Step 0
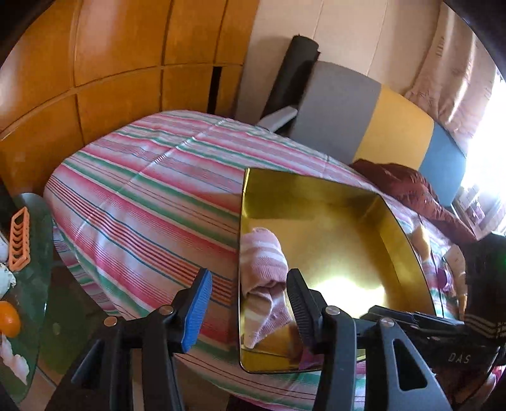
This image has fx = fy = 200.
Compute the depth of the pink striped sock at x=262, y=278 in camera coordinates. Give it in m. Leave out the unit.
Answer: 0.170
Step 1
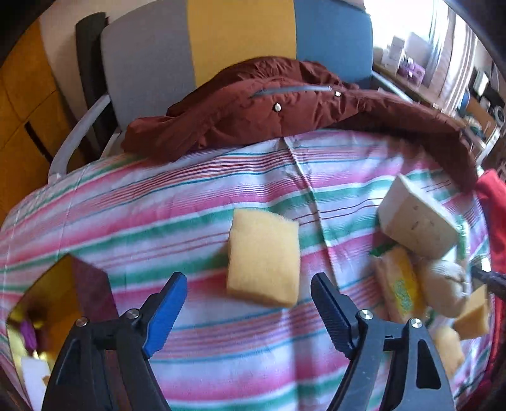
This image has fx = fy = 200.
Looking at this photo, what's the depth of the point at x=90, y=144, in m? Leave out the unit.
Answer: 0.728
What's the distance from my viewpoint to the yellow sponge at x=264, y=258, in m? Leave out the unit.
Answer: 0.135
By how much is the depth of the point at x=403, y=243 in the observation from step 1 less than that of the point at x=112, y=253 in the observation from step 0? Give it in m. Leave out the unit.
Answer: 0.051
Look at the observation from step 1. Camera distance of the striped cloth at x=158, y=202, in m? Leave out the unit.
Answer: 0.200
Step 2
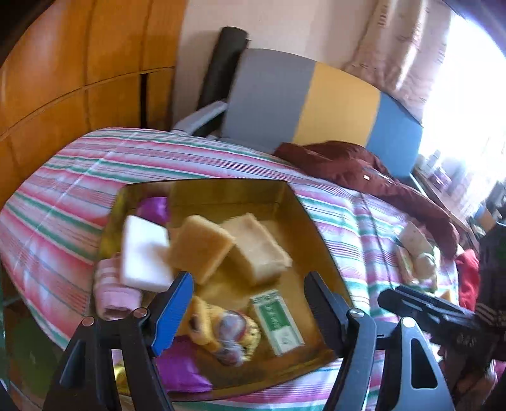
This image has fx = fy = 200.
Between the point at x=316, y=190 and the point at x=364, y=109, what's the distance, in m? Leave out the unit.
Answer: 0.735
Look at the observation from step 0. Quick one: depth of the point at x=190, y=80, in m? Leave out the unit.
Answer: 0.723
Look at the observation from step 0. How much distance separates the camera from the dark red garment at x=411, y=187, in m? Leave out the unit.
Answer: 0.381
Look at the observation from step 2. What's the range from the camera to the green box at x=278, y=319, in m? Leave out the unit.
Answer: 0.177
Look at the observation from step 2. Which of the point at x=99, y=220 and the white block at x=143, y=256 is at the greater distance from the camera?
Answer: point at x=99, y=220
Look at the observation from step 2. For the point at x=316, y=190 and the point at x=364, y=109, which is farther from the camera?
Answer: point at x=364, y=109
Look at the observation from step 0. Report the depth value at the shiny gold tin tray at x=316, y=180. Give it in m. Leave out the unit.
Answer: 0.312
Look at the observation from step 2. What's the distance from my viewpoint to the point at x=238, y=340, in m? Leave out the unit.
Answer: 0.145
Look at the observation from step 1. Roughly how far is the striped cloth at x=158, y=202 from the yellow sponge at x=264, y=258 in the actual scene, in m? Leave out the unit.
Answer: 0.137
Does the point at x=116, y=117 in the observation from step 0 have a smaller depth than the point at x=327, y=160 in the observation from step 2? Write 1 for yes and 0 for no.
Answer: 0
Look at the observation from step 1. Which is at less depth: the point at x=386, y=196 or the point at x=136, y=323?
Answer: point at x=136, y=323
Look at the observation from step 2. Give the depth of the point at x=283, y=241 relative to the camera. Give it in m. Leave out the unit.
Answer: 0.297
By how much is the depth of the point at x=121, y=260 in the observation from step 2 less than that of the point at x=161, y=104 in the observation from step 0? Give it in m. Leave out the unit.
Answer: 0.501
